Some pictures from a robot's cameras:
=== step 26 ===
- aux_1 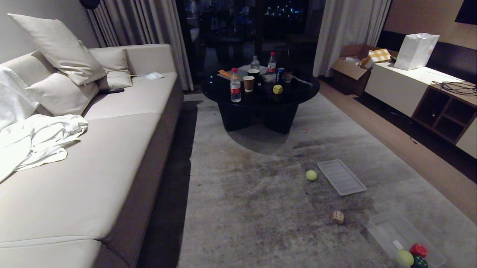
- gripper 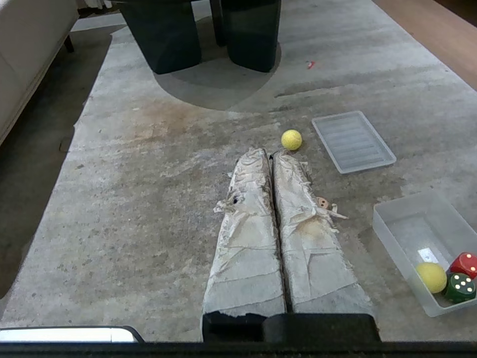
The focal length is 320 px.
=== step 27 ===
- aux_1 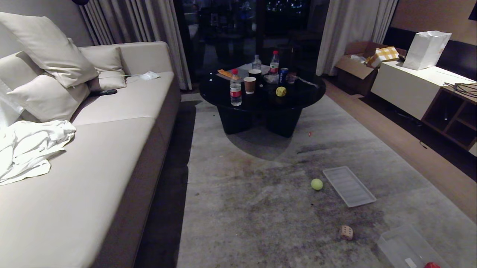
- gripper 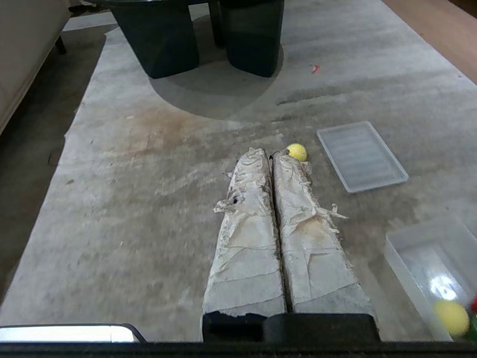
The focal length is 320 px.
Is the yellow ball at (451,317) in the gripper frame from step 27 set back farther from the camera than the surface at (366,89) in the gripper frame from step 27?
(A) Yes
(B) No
(B)
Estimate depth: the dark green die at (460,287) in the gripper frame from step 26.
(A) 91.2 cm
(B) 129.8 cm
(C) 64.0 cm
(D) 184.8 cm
(C)
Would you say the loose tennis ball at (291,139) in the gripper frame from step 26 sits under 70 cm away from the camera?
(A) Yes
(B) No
(B)
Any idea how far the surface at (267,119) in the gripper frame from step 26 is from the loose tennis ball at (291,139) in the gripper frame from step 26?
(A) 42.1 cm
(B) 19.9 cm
(B)
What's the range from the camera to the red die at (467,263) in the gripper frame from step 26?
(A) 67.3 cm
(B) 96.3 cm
(A)
